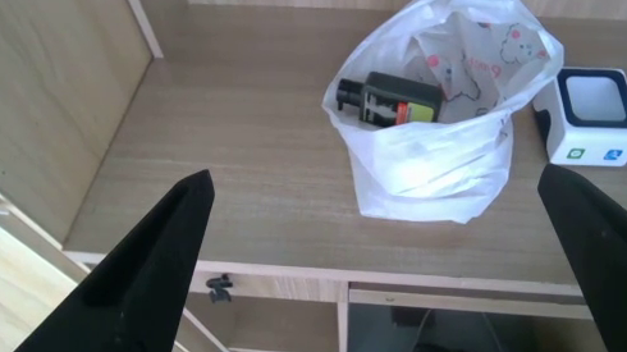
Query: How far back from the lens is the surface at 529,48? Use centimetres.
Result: 50.5 cm
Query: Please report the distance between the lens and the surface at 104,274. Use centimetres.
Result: 8.8 cm
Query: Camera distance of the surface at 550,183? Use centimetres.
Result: 12.0 cm
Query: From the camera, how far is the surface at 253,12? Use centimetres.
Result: 70.9 cm
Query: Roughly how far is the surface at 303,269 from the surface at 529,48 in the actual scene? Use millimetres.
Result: 371 mm
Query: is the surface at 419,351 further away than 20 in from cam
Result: yes
